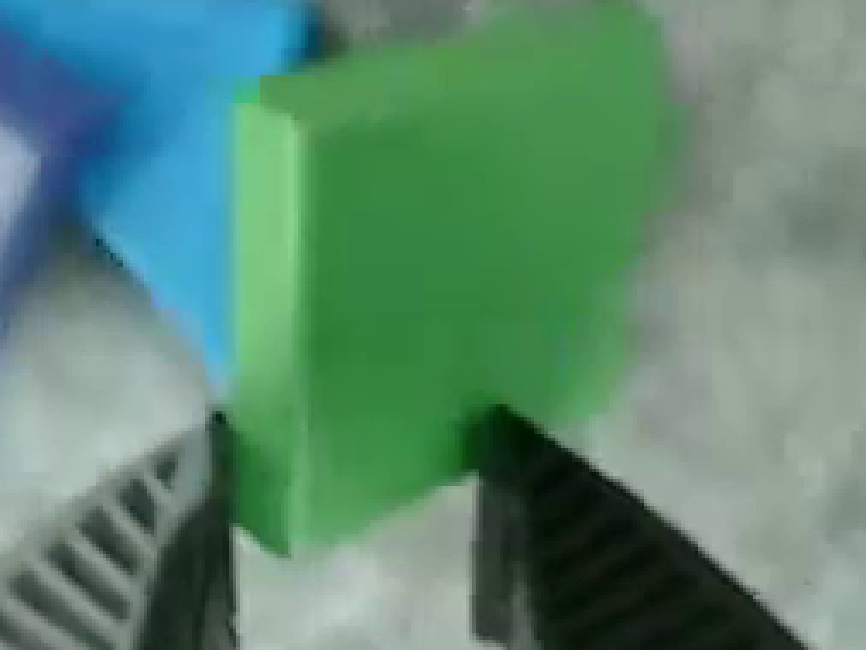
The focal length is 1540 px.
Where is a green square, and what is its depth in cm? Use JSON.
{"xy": [443, 196], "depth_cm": 11.2}
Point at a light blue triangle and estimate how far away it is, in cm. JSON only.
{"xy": [176, 42], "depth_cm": 12.1}
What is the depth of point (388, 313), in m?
0.113
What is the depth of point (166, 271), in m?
0.128
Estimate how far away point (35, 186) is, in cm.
11.8
